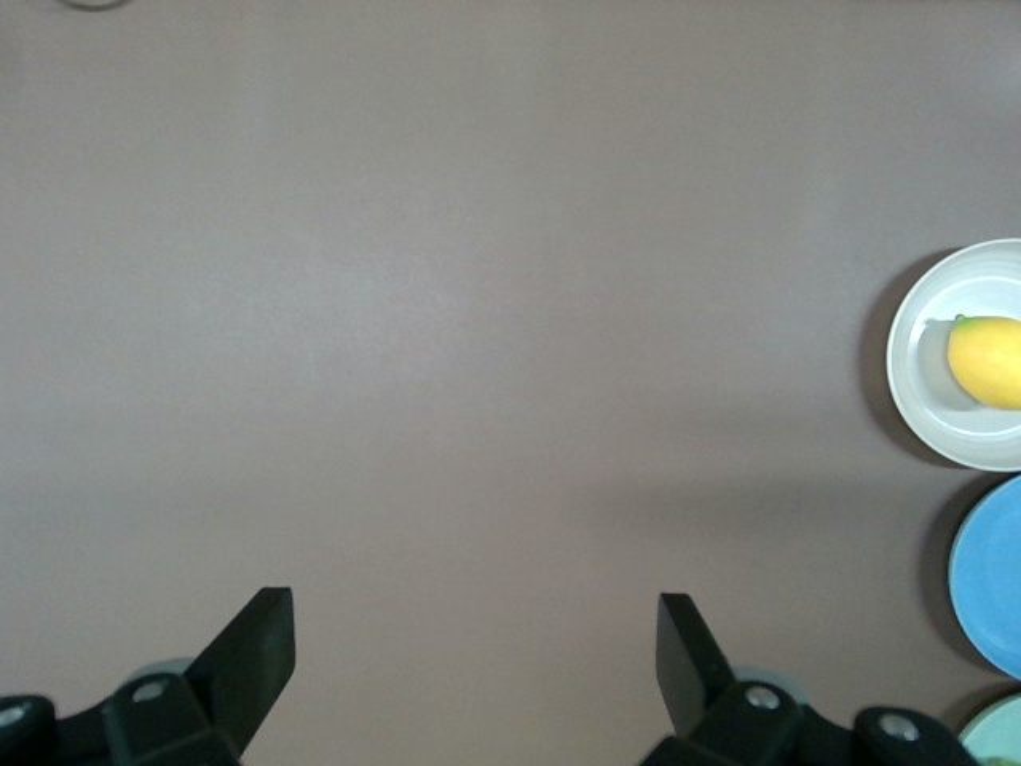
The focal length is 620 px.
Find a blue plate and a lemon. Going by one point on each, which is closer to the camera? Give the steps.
Blue plate: at (986, 546), depth ≈ 54.7 cm
Lemon: at (983, 350), depth ≈ 48.3 cm
Depths: 48.3 < 54.7
Closer: lemon
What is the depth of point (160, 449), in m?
0.589
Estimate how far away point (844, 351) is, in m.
0.552
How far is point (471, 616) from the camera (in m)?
0.584
